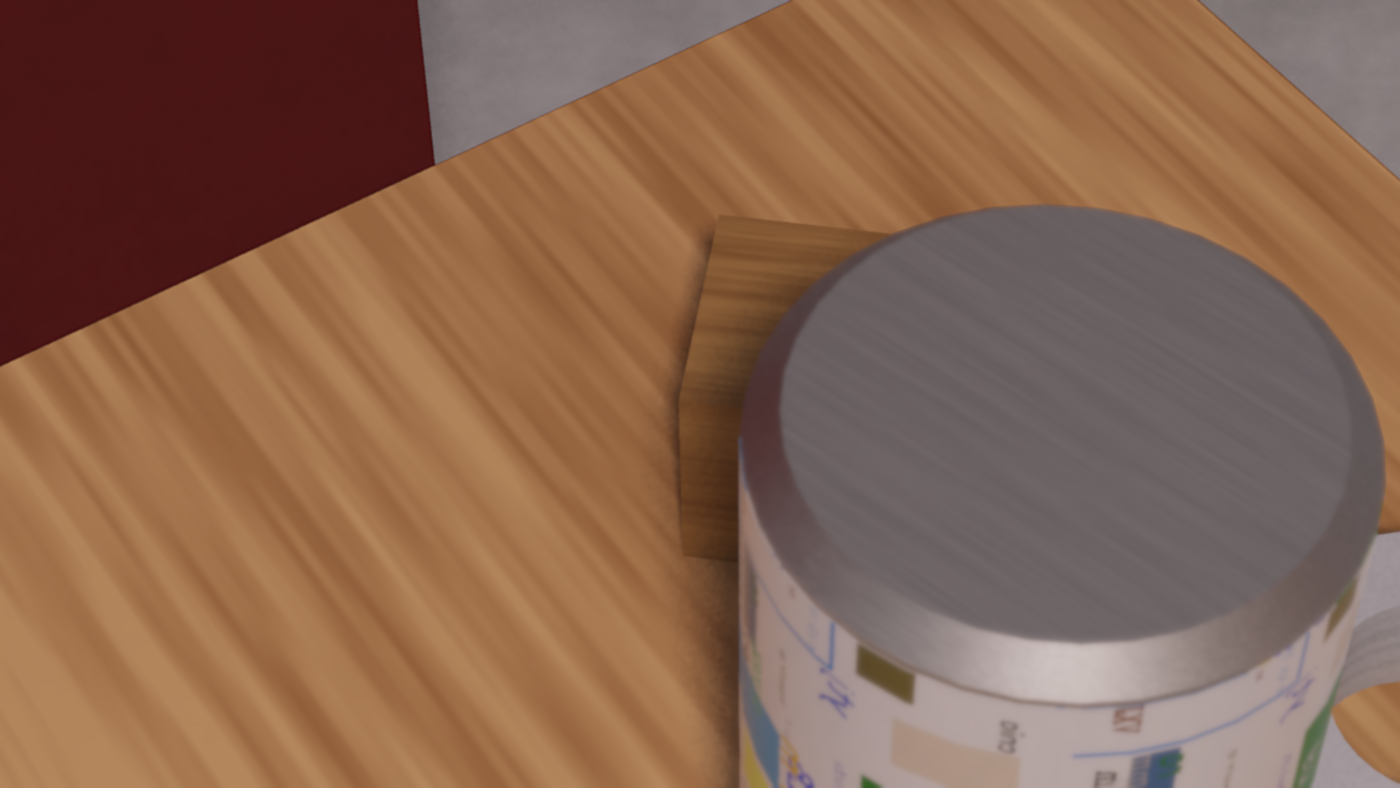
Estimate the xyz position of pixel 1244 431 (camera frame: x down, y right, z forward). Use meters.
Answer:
(0.004, 0.055, 0.317)

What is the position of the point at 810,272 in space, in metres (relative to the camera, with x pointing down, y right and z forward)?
(-0.017, 0.016, 0.448)

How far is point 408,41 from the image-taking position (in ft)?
3.032

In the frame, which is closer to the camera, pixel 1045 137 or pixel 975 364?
pixel 975 364

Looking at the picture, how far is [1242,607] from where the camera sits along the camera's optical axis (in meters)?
0.303

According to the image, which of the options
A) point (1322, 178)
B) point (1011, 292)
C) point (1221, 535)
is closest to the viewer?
point (1221, 535)

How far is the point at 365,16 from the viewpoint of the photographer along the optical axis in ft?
2.975

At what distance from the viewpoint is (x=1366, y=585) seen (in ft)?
1.416

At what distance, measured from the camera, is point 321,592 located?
0.456 meters

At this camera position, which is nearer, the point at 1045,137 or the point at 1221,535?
the point at 1221,535

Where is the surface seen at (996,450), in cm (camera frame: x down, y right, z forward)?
(0.6, 3.0, 31.5)

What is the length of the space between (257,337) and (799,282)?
0.094m

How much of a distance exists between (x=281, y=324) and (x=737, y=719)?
10.3cm

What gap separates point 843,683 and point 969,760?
0.048 ft

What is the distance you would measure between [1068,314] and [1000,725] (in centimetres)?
4.7

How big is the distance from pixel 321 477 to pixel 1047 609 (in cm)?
19.1

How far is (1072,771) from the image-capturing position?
1.014ft

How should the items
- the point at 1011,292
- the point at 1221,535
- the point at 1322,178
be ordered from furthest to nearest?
the point at 1322,178
the point at 1011,292
the point at 1221,535

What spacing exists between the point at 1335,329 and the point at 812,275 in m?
0.092

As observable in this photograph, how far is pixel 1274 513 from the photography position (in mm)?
310

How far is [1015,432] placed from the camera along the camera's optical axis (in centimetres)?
31.7

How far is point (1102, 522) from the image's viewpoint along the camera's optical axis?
1.015ft
